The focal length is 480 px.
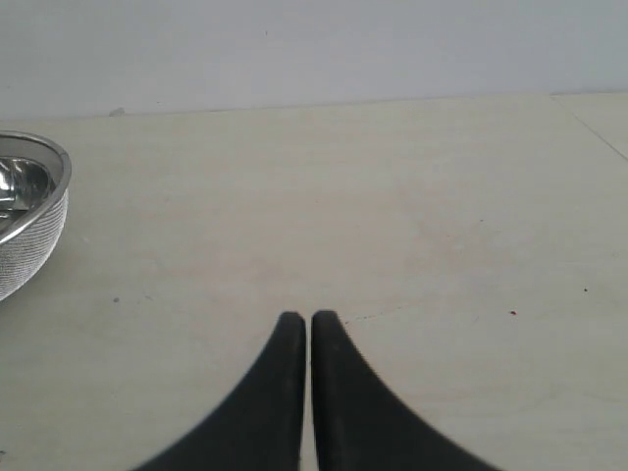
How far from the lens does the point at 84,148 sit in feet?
1.898

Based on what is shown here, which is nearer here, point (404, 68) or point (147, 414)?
point (147, 414)

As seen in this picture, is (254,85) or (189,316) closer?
(189,316)

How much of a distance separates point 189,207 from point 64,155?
0.115 m

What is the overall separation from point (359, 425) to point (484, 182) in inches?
18.04

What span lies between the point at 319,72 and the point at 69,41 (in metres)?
0.318

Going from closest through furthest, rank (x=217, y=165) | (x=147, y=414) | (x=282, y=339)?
1. (x=282, y=339)
2. (x=147, y=414)
3. (x=217, y=165)

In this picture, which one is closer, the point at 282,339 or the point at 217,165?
the point at 282,339

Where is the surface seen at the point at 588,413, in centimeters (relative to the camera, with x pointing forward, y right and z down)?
(28.0, 15.8, 11.4)

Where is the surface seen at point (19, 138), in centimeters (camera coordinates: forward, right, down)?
(43.3, -26.0, -6.8)

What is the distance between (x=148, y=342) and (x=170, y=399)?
51mm

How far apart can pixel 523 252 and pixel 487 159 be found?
16.3cm

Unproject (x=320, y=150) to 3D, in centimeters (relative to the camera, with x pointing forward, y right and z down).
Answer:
(56.0, 0.9, -7.5)

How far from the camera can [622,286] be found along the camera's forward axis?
36.4 cm

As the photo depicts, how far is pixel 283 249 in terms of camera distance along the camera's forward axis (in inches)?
16.15

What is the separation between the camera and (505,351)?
317 mm

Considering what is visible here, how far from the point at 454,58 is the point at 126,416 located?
22.60 inches

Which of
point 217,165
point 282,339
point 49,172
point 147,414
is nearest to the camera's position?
point 282,339

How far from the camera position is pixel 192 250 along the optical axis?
412 mm

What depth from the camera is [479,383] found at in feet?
0.979

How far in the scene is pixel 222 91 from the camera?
657mm

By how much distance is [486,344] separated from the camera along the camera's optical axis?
0.322 meters

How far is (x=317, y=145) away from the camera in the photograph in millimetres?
569
